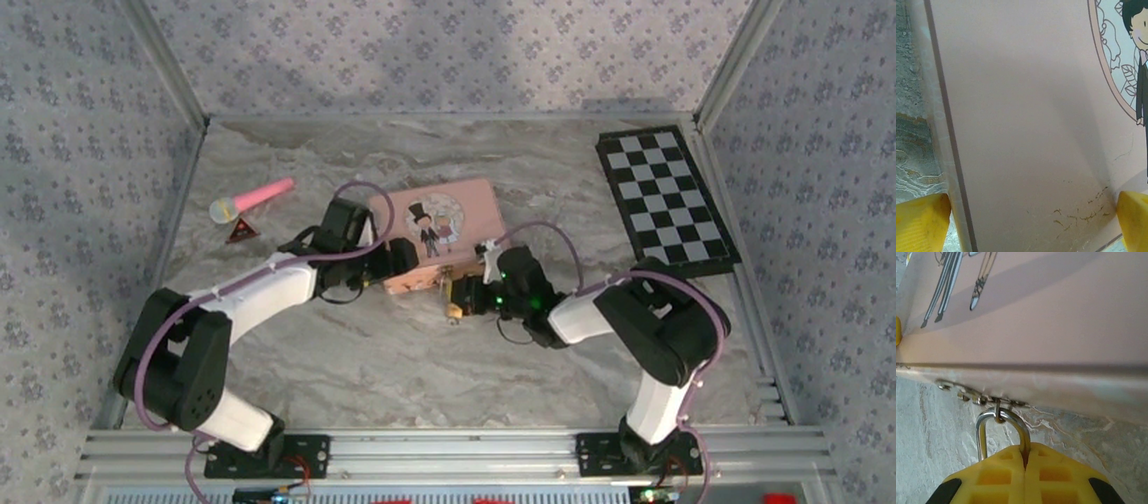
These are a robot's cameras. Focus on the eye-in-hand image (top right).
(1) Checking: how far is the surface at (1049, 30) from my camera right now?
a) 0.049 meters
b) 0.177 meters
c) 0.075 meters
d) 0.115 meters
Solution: c
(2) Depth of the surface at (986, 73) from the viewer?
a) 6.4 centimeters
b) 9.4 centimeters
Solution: a
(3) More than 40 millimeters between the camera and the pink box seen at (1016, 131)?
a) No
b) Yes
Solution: b
